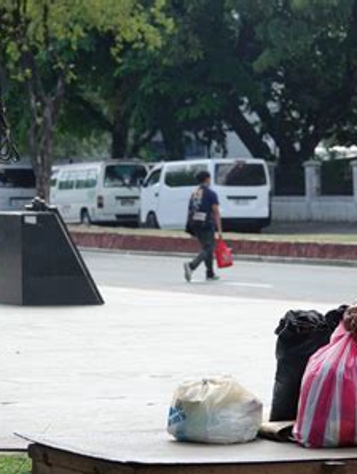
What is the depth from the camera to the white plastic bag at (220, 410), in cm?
586.7
